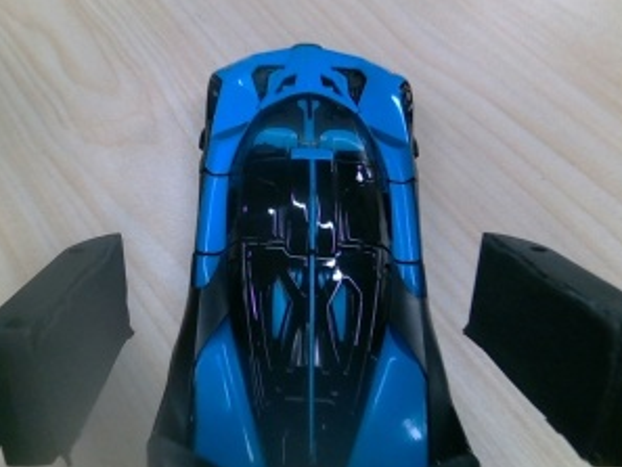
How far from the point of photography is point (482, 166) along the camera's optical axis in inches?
6.57

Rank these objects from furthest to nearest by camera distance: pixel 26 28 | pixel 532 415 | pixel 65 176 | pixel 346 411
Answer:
1. pixel 26 28
2. pixel 65 176
3. pixel 532 415
4. pixel 346 411

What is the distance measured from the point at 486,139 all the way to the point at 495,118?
0.011 meters

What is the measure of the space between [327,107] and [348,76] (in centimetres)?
1.8

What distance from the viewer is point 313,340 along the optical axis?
0.106 m

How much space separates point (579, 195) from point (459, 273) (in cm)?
5.3

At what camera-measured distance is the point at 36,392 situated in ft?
0.194

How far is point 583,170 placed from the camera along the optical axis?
0.169m

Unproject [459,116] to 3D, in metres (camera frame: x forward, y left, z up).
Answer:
(0.176, -0.055, 0.044)

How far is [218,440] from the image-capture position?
95 millimetres

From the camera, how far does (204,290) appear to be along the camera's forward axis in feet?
0.370

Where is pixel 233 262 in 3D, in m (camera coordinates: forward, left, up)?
(0.114, 0.020, -0.007)

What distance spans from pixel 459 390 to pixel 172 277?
91 millimetres

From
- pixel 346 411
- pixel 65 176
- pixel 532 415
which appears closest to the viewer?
pixel 346 411

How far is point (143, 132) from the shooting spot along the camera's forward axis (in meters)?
0.164

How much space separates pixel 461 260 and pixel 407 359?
5.4 cm

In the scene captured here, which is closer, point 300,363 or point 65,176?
point 300,363

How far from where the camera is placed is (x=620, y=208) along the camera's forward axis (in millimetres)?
163

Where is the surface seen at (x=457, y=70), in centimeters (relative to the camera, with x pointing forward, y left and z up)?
(18.6, -5.7, 6.4)

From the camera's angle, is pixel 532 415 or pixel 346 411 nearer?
pixel 346 411

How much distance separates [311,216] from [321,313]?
0.083 ft

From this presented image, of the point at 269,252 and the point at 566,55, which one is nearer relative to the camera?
the point at 269,252

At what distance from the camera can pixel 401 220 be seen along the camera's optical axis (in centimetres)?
12.8
